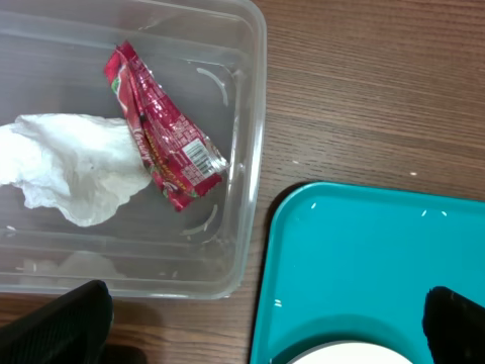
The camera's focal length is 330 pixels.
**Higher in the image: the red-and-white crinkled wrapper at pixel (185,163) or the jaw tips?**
the red-and-white crinkled wrapper at pixel (185,163)

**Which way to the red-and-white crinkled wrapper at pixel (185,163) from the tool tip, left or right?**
left

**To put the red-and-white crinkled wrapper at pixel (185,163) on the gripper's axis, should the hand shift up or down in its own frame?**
down

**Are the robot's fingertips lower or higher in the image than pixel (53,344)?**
higher

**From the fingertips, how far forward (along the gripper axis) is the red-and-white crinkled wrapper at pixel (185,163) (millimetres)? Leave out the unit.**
187

